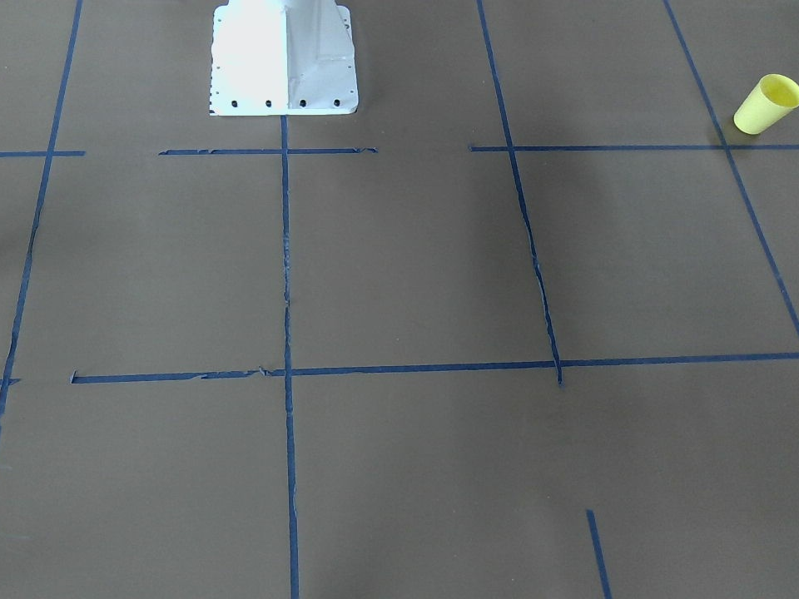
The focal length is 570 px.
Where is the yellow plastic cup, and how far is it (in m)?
(774, 95), 1.022 m
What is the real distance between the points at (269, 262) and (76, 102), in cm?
46.8
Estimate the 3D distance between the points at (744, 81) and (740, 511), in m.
0.82
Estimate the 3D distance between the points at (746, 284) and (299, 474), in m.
0.78
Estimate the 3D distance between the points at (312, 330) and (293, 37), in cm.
49.0
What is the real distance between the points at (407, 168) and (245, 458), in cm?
55.5
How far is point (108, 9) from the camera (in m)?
1.12
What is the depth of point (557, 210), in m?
0.97
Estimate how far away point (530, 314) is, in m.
0.89
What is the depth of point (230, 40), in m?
1.03
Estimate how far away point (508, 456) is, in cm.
80.2
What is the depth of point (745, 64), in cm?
113.1
